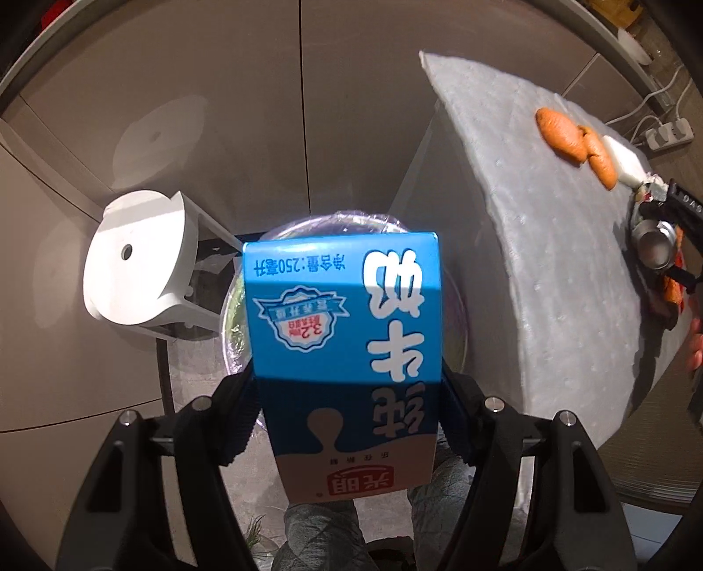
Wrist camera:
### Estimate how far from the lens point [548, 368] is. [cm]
12.5 cm or so.

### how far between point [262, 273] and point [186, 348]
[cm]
The distance is about 87.6 cm.

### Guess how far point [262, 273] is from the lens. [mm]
The camera is 82 mm from point [262, 273].

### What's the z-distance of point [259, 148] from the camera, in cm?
The depth is 41.7 cm.

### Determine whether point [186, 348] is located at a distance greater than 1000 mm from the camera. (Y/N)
N

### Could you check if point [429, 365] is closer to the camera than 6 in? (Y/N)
Y

